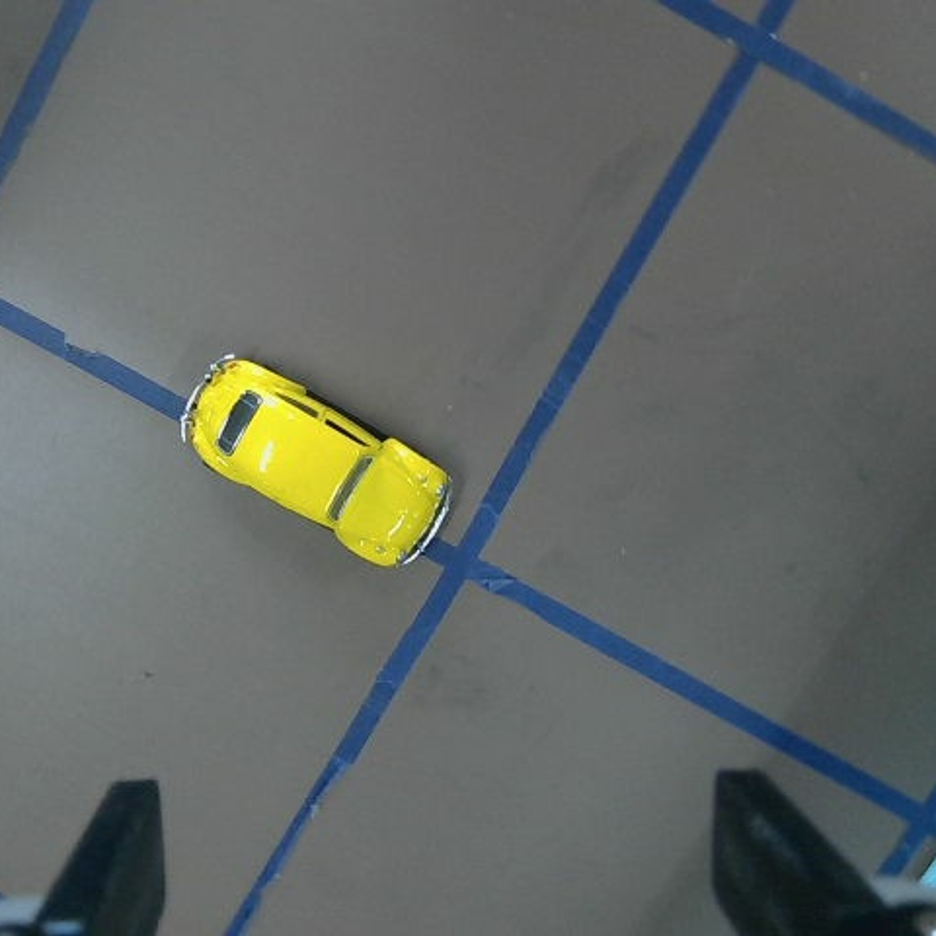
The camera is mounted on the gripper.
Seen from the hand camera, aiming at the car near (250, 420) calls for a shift up.
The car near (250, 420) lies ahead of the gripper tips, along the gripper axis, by 197 mm.
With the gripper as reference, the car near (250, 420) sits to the left.
